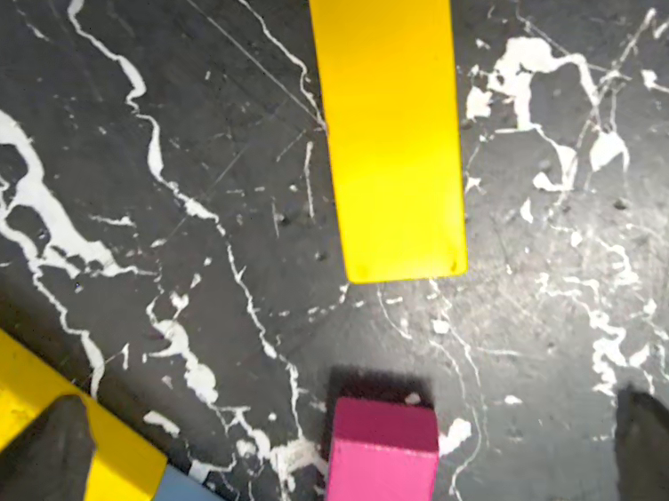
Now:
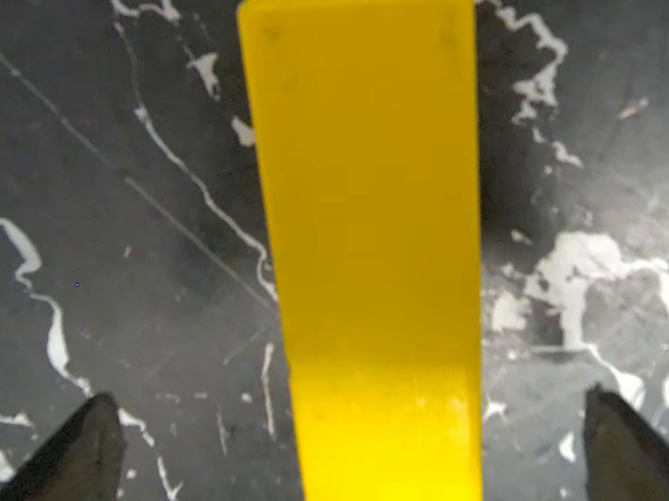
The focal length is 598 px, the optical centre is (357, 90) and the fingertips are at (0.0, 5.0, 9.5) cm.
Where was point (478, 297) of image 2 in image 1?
[455, 88]
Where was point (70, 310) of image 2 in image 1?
[165, 125]
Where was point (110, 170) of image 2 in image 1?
[197, 12]
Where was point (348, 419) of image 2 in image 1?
[369, 161]
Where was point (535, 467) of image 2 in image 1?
[503, 230]
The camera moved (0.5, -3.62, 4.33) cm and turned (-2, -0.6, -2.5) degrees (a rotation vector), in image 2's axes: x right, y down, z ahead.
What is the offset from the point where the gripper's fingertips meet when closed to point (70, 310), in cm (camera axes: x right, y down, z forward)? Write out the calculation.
Match in image 1: (165, 125)
Lens distortion: small
Without the rotation = (165, 125) rotated by (2, 0.6, 2.5) degrees = (171, 96)
Parallax in y = 96 − 310 = -214 px
Pixels from centre = 96 − 90 = 6 px
Depth = (focal length × move down − pixels from centre × move ahead) ÷ parallax = (598 × (-3.62) − 6 × 4.33) ÷ (-214) = (-2164.76 − 25.98) ÷ (-214) = -2190.74 ÷ (-214) = 10.2 cm
Right of the camera ≈ -4.9 cm
Down from the camera ≈ 3.5 cm
From the fingertips = (right, down, depth) − fingertips = (-4.9, 3.5, 10.2) − (0.0, 5.0, 9.5) = (-4.9, -1.5, 0.7) cm
Between the fingers? maybe
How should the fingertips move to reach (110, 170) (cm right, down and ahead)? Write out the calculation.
Match in image 1: (197, 12)
Lens distortion: small
Without the rotation = (197, 12) rotated by (2, 0.6, 2.5) degrees = (207, -16)
Parallax in y = -16 − 170 = -186 px
Pixels from centre = -16 − 90 = -106 px
Depth = (focal length × move down − pixels from centre × move ahead) ÷ parallax = (598 × (-3.62) − (-106) × 4.33) ÷ (-186) = (-2164.76 − (-458.98)) ÷ (-186) = -1705.78 ÷ (-186) = 9.2 cm
Right of the camera = (x − centre x) × depth ÷ focal length = (110 − 357) × 9.2 ÷ 598 = -3.8 cm
Down from the camera = (y − centre y) × depth ÷ focal length = (170 − 90) × 9.2 ÷ 598 = 1.2 cm
From the fingertips = (right, down, depth) − fingertips = (-3.8, 1.2, 9.2) − (0.0, 5.0, 9.5) = (-3.8, -3.8, -0.3) cm
Between the fingers? no
